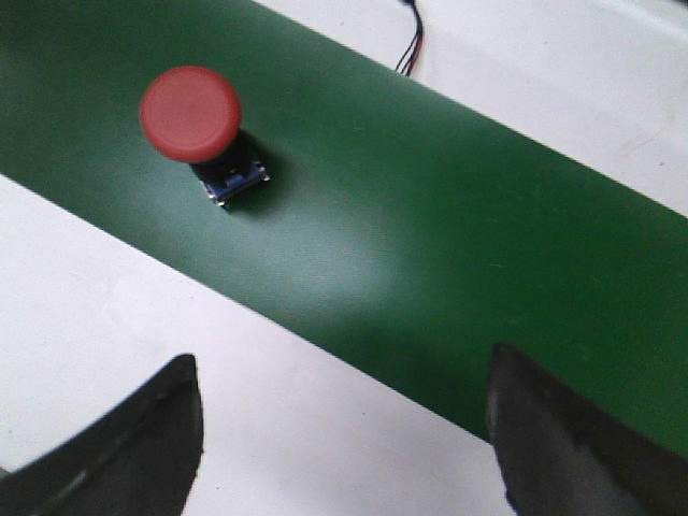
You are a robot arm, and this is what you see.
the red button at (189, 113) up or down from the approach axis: up
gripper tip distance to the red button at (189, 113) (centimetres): 12.0
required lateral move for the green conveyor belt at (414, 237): right
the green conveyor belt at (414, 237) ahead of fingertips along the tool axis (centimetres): 15.7
